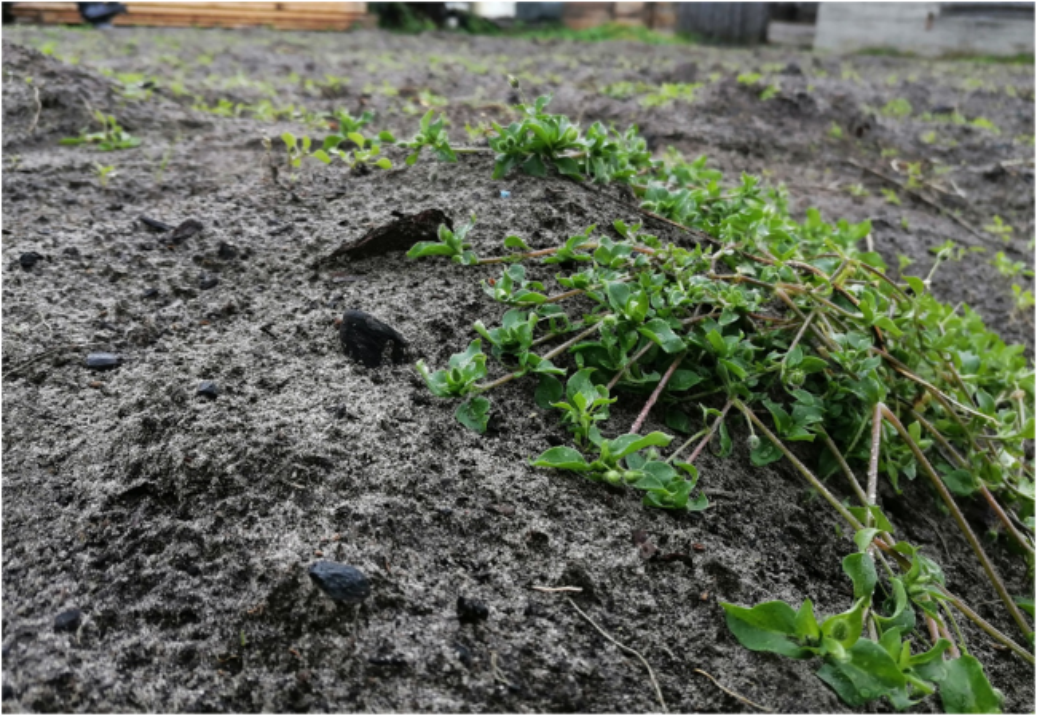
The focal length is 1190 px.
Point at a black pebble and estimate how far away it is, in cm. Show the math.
Pixel: (369, 338)
Opposite edges: (342, 326), (404, 356)
Size in pixels = sqrt((404 - 342)^2 + (356 - 326)^2) = 69 px
Real size: about 2.4 cm
Distance = focal length * real size / size in pixels = 1190 * 2.4 / 69 = 41.4 cm
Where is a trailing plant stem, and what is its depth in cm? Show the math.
Pixel: (959, 522)
Opposite edges: (881, 404), (1029, 632)
Size in pixels = sqrt((1029 - 881)^2 + (632 - 404)^2) = 272 px
Real size: about 9.1 cm
Distance = focal length * real size / size in pixels = 1190 * 9.1 / 272 = 39.8 cm
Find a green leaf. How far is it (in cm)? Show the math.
Pixel: (766, 629)
Opposite edges: (720, 605), (811, 651)
Size in pixels = sqrt((811 - 720)^2 + (651 - 605)^2) = 102 px
Real size: about 2.8 cm
Distance = focal length * real size / size in pixels = 1190 * 2.8 / 102 = 32.7 cm
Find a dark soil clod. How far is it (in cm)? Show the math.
Pixel: (393, 236)
Opposite edges: (316, 263), (449, 217)
Size in pixels = sqrt((449 - 316)^2 + (263 - 217)^2) = 141 px
Real size: about 5.5 cm
Distance = focal length * real size / size in pixels = 1190 * 5.5 / 141 = 46.4 cm
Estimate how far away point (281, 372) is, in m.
0.399
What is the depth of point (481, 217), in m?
0.474
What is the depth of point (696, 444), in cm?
39.9
